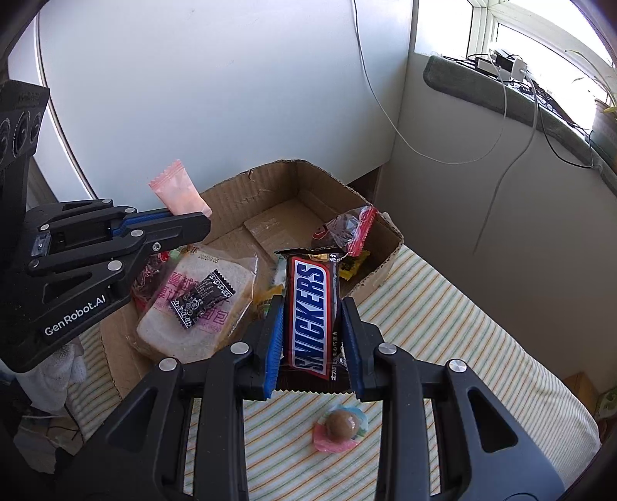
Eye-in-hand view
(1) What is the true 3D distance from the surface at (406, 78) to the pink sachet seen at (178, 190)?
Solution: The 3D distance between the surface at (406, 78) and the pink sachet seen at (178, 190) comes to 54.3 centimetres.
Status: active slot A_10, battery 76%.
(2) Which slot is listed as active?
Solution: Slot A_10
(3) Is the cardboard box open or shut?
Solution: The cardboard box is open at the top.
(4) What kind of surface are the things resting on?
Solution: They are on a surface covered with a pale striped cloth.
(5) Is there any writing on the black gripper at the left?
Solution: Yes, there is white lettering on the gripper at the left.
(6) please estimate depth for the box seen at (380, 227)
Solution: The depth of the box seen at (380, 227) is 20.1 centimetres.
(7) please estimate depth for the pink sachet seen at (178, 190)
Solution: From the lens, the pink sachet seen at (178, 190) is about 11.7 centimetres away.
